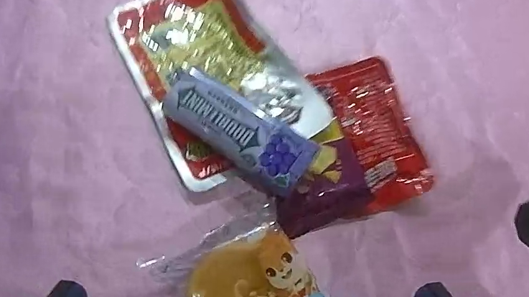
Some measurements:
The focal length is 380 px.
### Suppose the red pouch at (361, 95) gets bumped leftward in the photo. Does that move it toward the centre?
Yes

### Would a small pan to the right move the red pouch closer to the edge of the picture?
No

